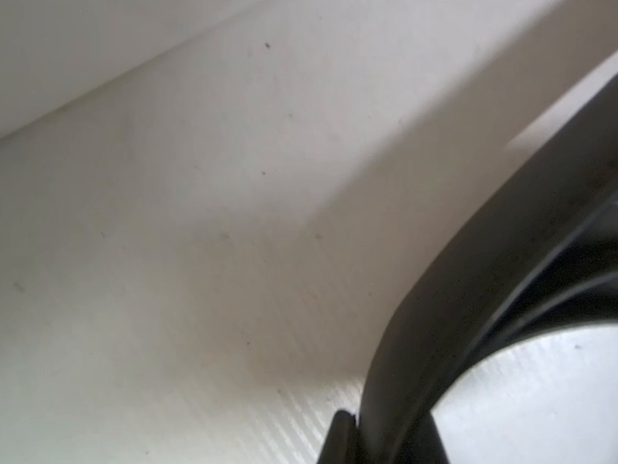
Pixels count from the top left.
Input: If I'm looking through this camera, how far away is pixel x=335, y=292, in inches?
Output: ~4.0 inches
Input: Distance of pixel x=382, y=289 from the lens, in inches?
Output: ~3.9 inches
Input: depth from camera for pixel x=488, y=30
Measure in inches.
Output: ~3.0 inches
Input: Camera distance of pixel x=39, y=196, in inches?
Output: ~4.5 inches
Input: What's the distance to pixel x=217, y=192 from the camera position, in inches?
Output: ~4.1 inches
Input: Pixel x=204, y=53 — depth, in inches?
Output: ~3.8 inches
